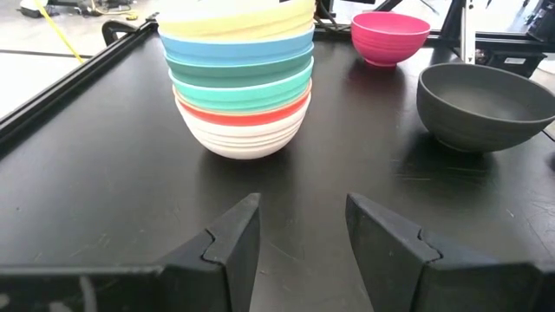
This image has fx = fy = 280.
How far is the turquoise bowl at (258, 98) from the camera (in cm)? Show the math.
Real size ≈ 12.0 cm
Edge pixels: (180, 93), (308, 82)
Size in the image = sqrt((308 - 180)^2 + (93 - 82)^2) = 128 px
Distance from the camera = focal length * real size / size in the image = 280 * 12.0 / 128 = 26.2 cm
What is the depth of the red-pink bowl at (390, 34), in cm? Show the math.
Real size ≈ 12.6 cm
Edge pixels: (352, 37), (424, 41)
Size in the image = sqrt((424 - 352)^2 + (41 - 37)^2) = 72 px
Distance from the camera = focal length * real size / size in the image = 280 * 12.6 / 72 = 49.0 cm
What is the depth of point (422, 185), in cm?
31.4
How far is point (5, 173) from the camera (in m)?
0.309
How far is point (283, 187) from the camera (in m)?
0.308
